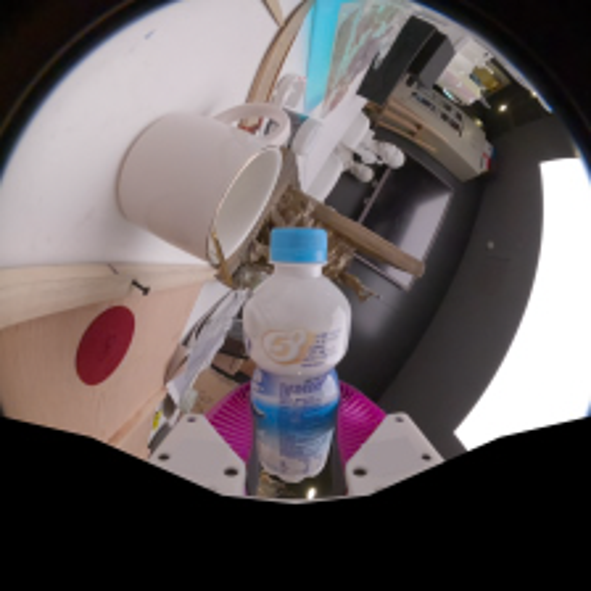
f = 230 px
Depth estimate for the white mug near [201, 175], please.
0.09 m

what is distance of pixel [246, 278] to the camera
0.42 m

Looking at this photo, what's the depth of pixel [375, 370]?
2.75 m

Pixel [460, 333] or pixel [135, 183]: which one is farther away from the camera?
pixel [460, 333]

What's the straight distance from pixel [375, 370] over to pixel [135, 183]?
3.06 m

